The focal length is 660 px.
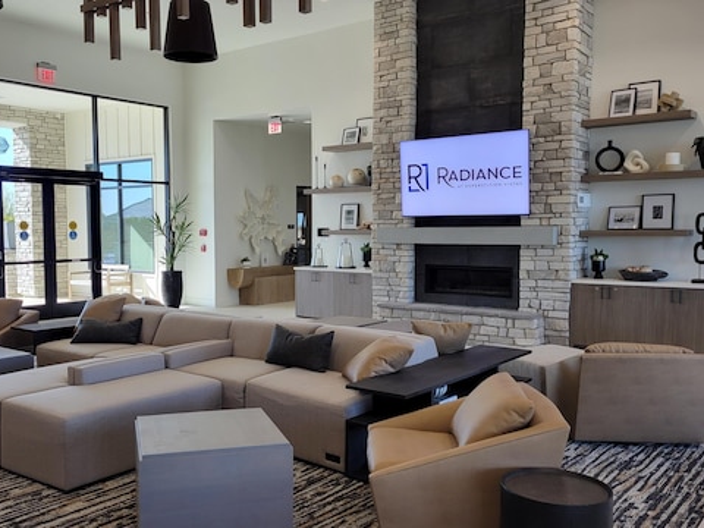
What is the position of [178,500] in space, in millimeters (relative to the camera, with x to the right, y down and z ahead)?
(-741, 1011, 2772)

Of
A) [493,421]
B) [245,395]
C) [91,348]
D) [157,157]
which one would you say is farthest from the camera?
[157,157]

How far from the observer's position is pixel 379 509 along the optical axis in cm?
274

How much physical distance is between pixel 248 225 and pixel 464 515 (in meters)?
9.57

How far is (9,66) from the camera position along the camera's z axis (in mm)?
8886

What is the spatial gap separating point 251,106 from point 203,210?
202 cm

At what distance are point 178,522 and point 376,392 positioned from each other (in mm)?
1304

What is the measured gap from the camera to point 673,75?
719cm

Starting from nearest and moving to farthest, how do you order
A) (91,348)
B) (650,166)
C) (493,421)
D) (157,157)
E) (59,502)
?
(493,421) < (59,502) < (91,348) < (650,166) < (157,157)

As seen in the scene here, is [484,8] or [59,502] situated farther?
[484,8]

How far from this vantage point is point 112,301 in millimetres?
6027

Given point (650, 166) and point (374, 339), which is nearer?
point (374, 339)

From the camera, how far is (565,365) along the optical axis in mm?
4664

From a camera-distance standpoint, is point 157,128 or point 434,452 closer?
point 434,452

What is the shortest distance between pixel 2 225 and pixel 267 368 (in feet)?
20.3

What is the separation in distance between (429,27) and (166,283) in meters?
5.58

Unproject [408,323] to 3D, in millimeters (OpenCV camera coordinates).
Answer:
(511, 543, 6081)

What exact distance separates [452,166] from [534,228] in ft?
4.00

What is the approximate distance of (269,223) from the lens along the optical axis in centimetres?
1223

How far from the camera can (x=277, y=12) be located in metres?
8.94

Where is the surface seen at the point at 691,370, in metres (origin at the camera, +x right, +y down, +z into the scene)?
(2.15, 0.68, 4.36)

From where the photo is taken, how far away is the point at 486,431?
111 inches

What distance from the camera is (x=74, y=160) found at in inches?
388
